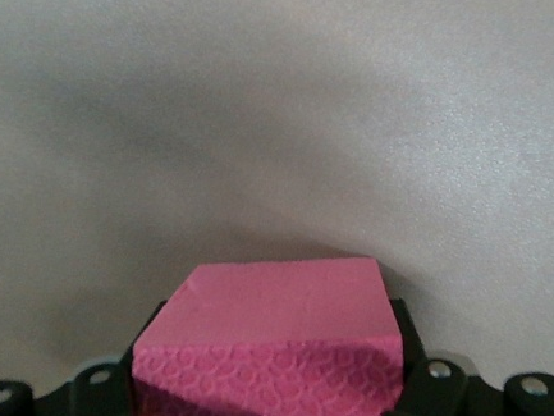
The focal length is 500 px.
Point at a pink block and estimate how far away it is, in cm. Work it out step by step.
Location: (270, 352)
Edge pixels: (133, 350), (401, 350)
Apparent span = 401 − 133 = 268 px
Physical span ≈ 6.0 cm
Distance from the camera = focal length × physical span ÷ apparent span = 500 × 6.0 ÷ 268 = 11.2 cm
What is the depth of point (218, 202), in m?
0.167
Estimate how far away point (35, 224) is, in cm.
16.9
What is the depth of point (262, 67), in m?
0.164
